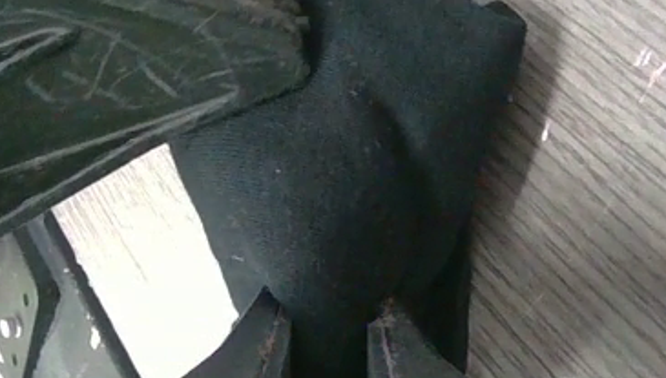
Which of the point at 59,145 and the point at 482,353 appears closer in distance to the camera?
the point at 59,145

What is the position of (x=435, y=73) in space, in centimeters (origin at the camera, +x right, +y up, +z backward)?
(1.7, 1.9, -13.0)

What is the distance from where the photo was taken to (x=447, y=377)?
0.322 feet

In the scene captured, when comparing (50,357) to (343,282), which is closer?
(343,282)

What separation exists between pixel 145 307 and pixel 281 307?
0.15 metres

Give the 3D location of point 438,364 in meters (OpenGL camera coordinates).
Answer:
(0.014, -0.023, -0.102)

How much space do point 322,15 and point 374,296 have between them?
1.83 inches

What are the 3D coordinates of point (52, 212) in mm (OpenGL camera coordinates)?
(-117, -10, -330)

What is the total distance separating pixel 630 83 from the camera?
0.13 meters

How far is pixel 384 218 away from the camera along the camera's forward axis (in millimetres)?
128

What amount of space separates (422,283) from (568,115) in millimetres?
39

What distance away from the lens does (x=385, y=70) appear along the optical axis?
0.13 meters

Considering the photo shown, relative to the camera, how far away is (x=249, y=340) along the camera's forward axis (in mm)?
113

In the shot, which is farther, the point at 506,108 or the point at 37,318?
the point at 37,318

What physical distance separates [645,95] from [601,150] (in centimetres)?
1.2

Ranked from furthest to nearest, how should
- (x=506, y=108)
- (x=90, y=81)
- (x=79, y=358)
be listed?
1. (x=79, y=358)
2. (x=506, y=108)
3. (x=90, y=81)

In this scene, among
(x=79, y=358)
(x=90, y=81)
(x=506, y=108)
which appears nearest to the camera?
(x=90, y=81)

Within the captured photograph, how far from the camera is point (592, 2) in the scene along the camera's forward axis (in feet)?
0.43

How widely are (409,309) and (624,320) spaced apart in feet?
0.12

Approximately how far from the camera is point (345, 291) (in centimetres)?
12.6

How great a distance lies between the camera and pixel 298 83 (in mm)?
127

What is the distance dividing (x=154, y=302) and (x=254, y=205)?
15.0cm

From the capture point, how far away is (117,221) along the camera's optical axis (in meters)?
0.28
